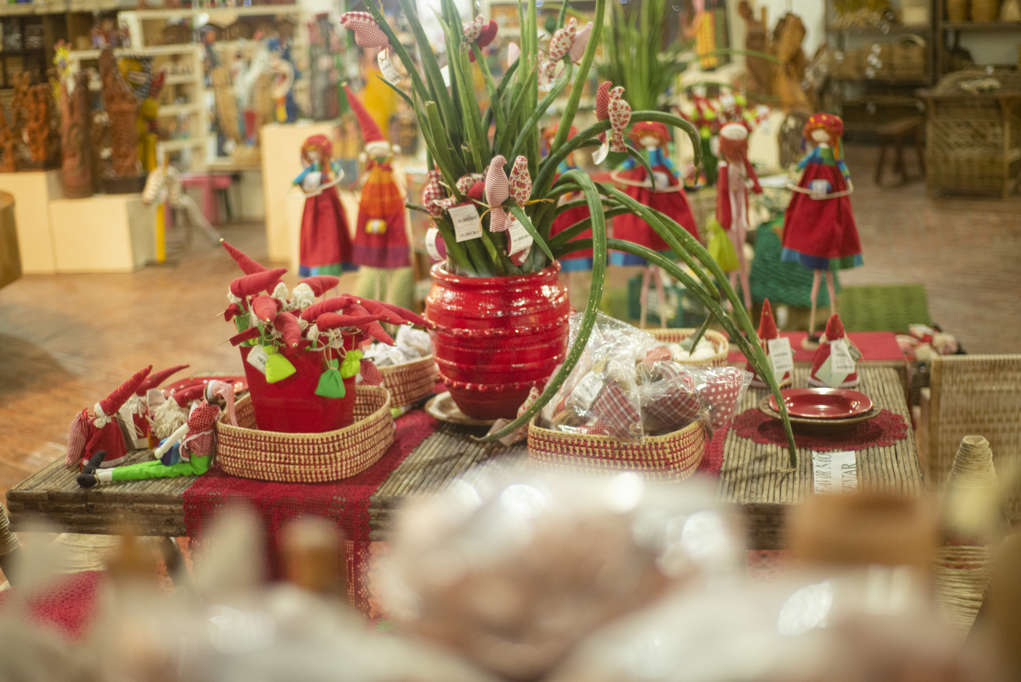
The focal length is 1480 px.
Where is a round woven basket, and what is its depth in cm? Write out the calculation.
Pixel: (306, 445)
Edge pixels: (216, 457), (392, 431)
Apparent size = sqrt((392 - 216)^2 + (457 - 431)^2) = 178 px
Real size ≈ 27.0 cm
Depth = focal length * real size / apparent size = 1480 * 27.0 / 178 = 224.5 cm
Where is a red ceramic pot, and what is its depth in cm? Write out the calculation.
Pixel: (497, 337)
Edge pixels: (458, 406), (554, 263)
Apparent size = sqrt((554 - 458)^2 + (406 - 263)^2) = 172 px
Real size ≈ 27.5 cm
Depth = focal length * real size / apparent size = 1480 * 27.5 / 172 = 236.6 cm
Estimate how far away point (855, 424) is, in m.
2.364
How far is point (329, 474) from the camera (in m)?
2.232
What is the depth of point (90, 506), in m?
2.260
